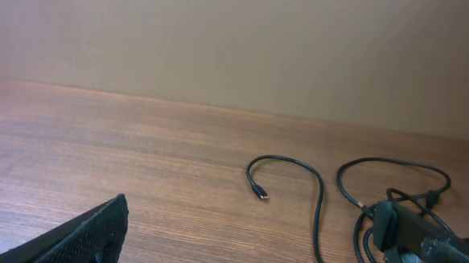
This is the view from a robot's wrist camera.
how far from the small plug located at 258,190 are the gripper tips right now
In inches, please. Round it. Leave out the unit.
=> 12
